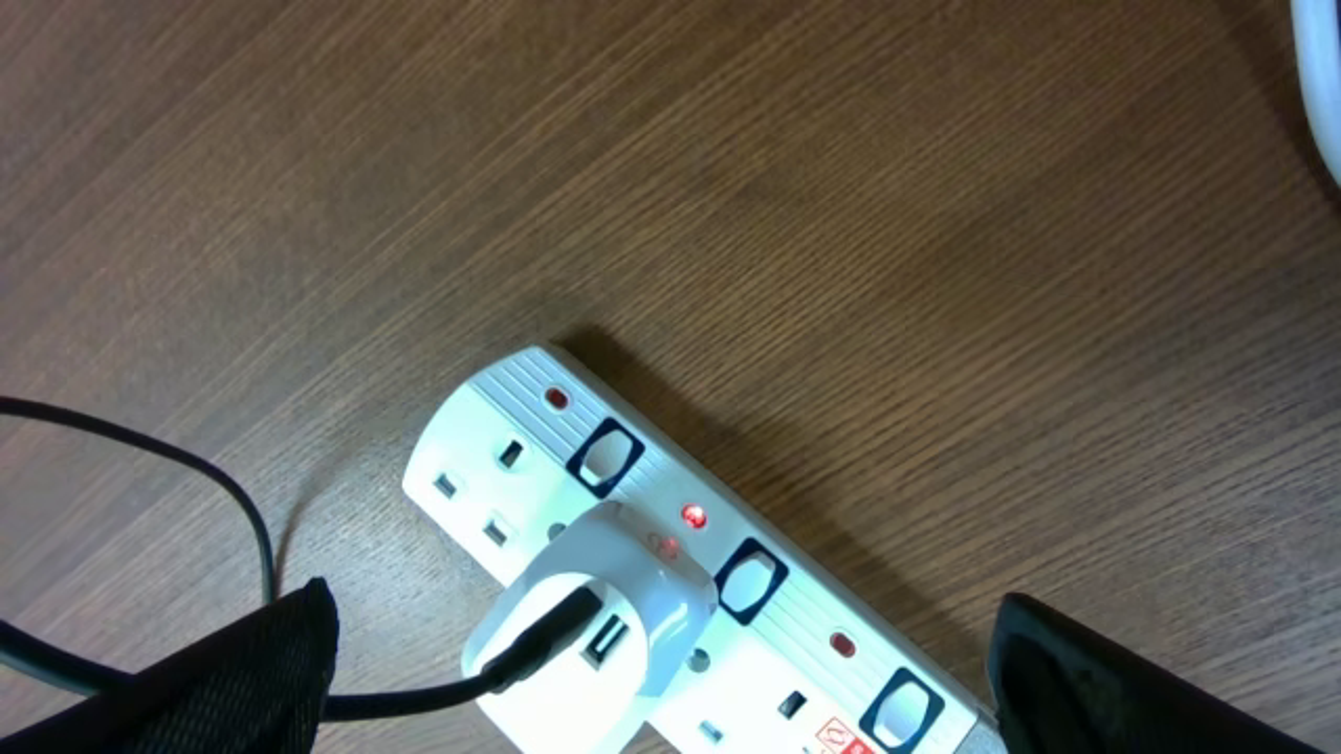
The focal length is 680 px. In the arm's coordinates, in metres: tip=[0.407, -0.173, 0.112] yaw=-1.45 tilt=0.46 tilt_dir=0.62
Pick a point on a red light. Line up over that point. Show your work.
Red light: pixel (696, 516)
Spot straight below the gripper: (755, 477)
Error right in the image ≈ -0.015 m
Error up in the image ≈ -0.009 m
Image right, in the arm's axes = (cos(yaw), sin(yaw)) = (cos(-1.45), sin(-1.45)) = (0.121, -0.993)
Image up, in the arm's axes = (-sin(yaw), cos(yaw)) = (0.993, 0.121)
Move = error right × image right + error up × image up = -0.015 × (0.121, -0.993) + (-0.009) × (0.993, 0.121) = (-0.011, 0.014) m
Target = tip + move = (0.407, -0.173) + (-0.011, 0.014) = (0.396, -0.159) m
Length of the move = √((-0.011)² + 0.014²) = 0.018 m
Lined up to begin with (within 0.02 m)? 0.018 < 0.02, so yes
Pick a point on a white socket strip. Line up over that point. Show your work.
White socket strip: pixel (770, 692)
Spot straight below the gripper: (755, 477)
Error right in the image ≈ 0.007 m
Error up in the image ≈ -0.056 m
Image right, in the arm's axes = (cos(yaw), sin(yaw)) = (cos(-1.45), sin(-1.45)) = (0.121, -0.993)
Image up, in the arm's axes = (-sin(yaw), cos(yaw)) = (0.993, 0.121)
Move = error right × image right + error up × image up = 0.007 × (0.121, -0.993) + (-0.056) × (0.993, 0.121) = (-0.055, -0.014) m
Target = tip + move = (0.407, -0.173) + (-0.055, -0.014) = (0.352, -0.187) m
Length of the move = √((-0.055)² + (-0.014)²) = 0.057 m
Lined up to begin with (within 0.02 m)? 0.057 ≥ 0.02, so no
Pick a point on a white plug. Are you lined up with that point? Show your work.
White plug: pixel (579, 708)
Spot straight below the gripper: (755, 477)
Error right in the image ≈ -0.036 m
Error up in the image ≈ -0.049 m
Image right, in the arm's axes = (cos(yaw), sin(yaw)) = (cos(-1.45), sin(-1.45)) = (0.121, -0.993)
Image up, in the arm's axes = (-sin(yaw), cos(yaw)) = (0.993, 0.121)
Move = error right × image right + error up × image up = -0.036 × (0.121, -0.993) + (-0.049) × (0.993, 0.121) = (-0.053, 0.030) m
Target = tip + move = (0.407, -0.173) + (-0.053, 0.030) = (0.354, -0.143) m
Length of the move = √((-0.053)² + 0.030²) = 0.061 m
Lined up (within 0.02 m)? 0.061 ≥ 0.02, so no
